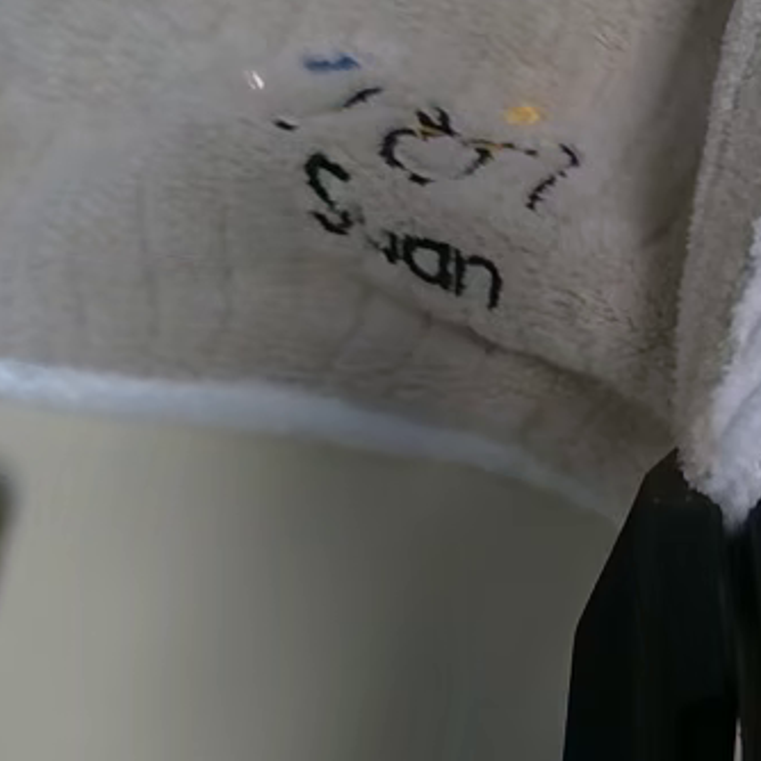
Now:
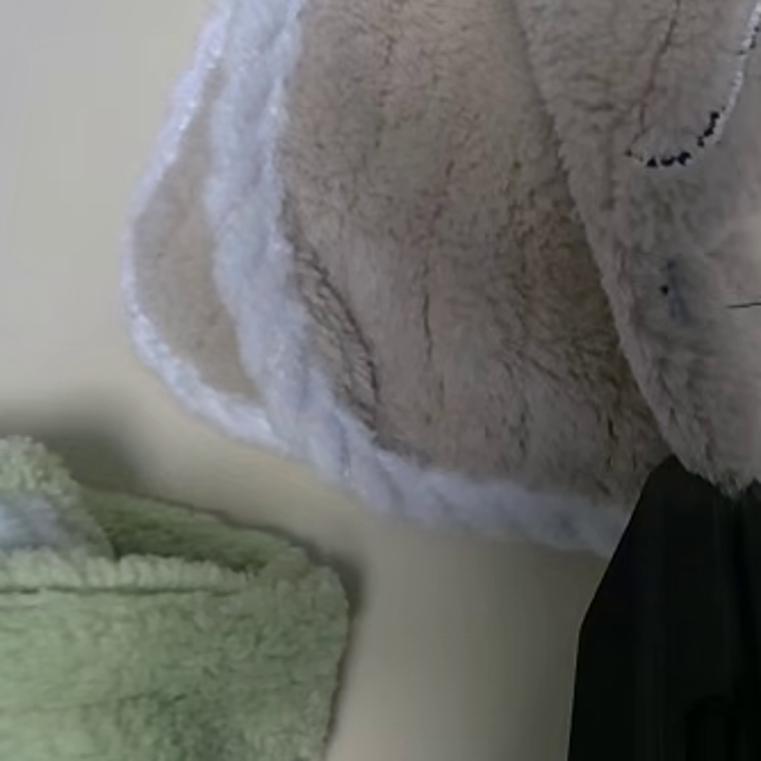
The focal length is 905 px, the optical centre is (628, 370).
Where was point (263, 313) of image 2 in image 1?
out of view
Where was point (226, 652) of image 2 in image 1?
out of view
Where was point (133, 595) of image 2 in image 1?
out of view
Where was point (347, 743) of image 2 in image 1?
out of view
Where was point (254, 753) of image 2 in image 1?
out of view
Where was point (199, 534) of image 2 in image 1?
out of view
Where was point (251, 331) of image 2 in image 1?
out of view
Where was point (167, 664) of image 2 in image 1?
out of view
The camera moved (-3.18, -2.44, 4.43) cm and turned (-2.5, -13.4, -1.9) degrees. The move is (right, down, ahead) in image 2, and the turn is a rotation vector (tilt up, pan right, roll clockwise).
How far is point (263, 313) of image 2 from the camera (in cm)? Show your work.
In image 1: out of view, so can't triangulate
Depth: about 13.3 cm
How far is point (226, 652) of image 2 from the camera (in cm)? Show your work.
In image 1: out of view, so can't triangulate
Depth: about 12.7 cm
